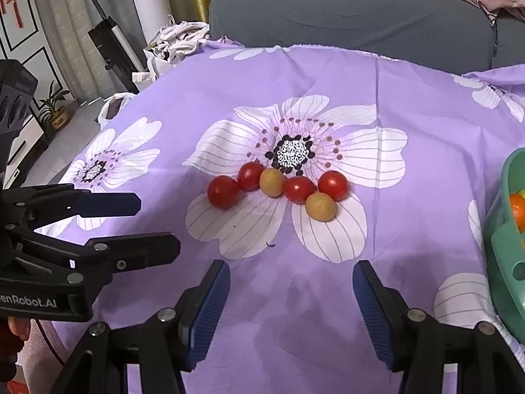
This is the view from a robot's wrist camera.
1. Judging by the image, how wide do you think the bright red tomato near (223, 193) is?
Maybe 33 mm.
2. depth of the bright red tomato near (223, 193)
It's 230 mm away.
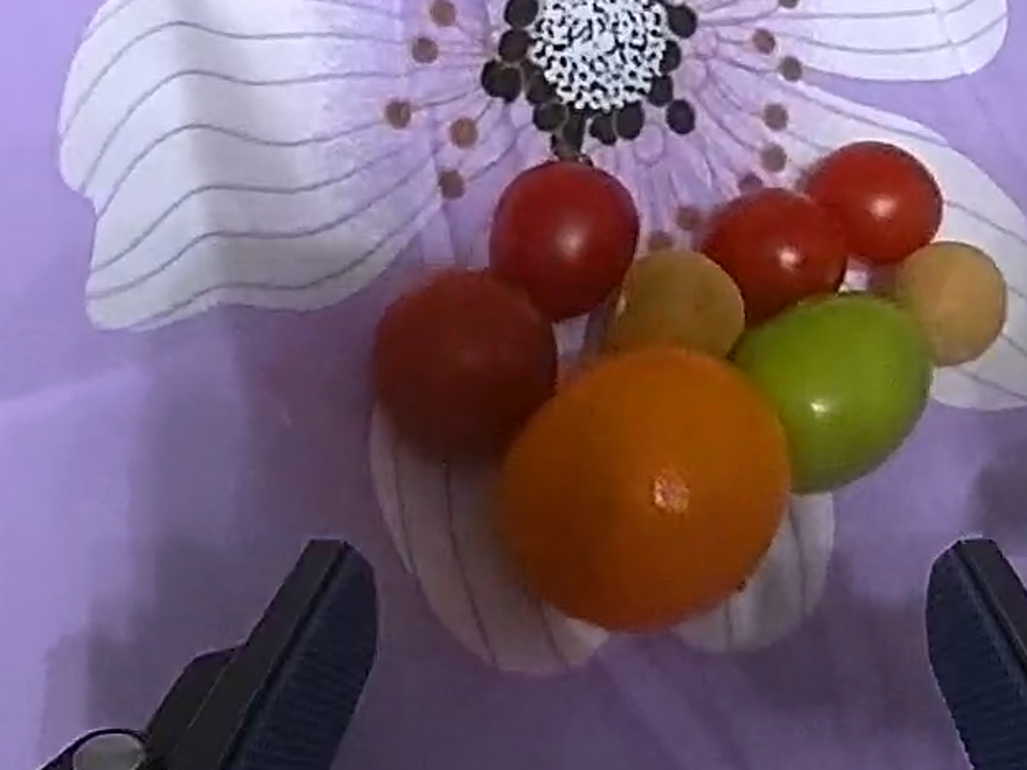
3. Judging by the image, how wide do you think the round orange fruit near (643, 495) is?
Maybe 45 mm.
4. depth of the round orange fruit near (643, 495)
It's 138 mm away.
